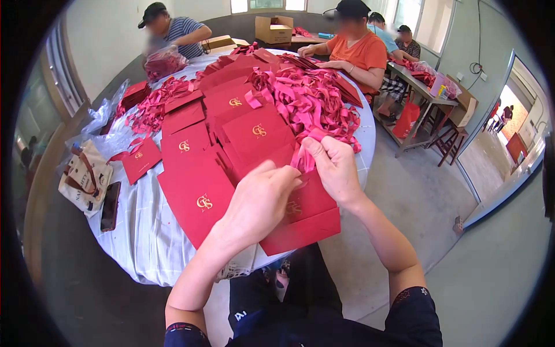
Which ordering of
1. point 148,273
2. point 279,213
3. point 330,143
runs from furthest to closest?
point 148,273
point 330,143
point 279,213

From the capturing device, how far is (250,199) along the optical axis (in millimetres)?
197

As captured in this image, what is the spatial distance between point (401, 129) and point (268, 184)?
69.37 inches

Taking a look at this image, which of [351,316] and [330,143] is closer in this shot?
[330,143]

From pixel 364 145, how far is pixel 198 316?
0.592 meters

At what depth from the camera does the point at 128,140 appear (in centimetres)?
47.3

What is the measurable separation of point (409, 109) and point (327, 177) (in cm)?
167.7

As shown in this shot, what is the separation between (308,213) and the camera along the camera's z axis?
26.8cm

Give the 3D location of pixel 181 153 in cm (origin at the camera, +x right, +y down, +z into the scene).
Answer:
(-25.9, -5.7, 39.0)

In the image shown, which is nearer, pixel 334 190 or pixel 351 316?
pixel 334 190

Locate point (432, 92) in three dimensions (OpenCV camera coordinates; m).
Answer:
(1.167, -0.661, 0.927)

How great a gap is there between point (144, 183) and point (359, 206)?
525 mm

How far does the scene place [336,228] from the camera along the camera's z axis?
28.9cm

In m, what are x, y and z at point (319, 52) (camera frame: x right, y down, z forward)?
(0.233, -0.827, 0.971)

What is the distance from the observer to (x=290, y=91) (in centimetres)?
43.2

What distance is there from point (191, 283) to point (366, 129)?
612mm

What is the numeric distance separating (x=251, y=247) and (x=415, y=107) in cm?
190.7

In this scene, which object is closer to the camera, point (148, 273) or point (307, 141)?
point (307, 141)

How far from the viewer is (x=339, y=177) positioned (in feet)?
0.724

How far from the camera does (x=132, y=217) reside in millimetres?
323

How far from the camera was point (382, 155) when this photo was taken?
65.19 inches

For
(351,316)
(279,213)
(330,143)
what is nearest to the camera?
(279,213)

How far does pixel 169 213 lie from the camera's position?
357 mm
